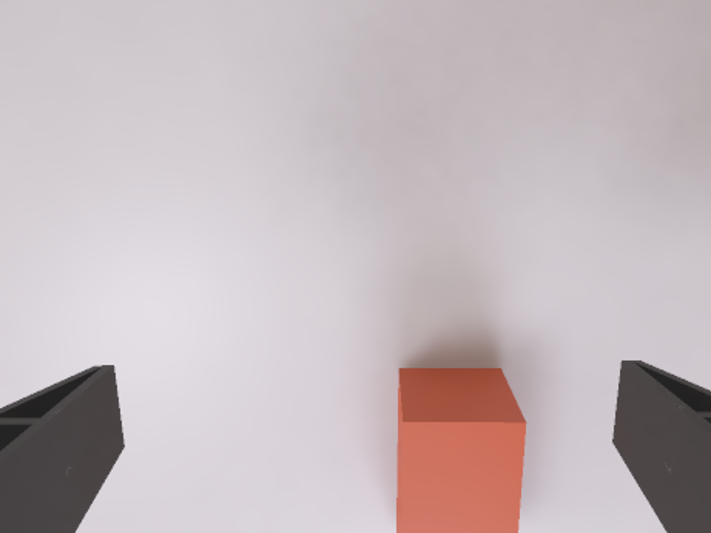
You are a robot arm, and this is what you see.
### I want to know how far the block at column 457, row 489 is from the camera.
17 centimetres

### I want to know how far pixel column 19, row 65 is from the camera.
18 centimetres

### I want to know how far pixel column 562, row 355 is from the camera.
20 centimetres

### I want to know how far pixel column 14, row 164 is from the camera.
19 centimetres

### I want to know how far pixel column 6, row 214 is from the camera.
19 centimetres

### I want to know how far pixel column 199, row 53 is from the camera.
18 centimetres

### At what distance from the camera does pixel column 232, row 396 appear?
20 centimetres

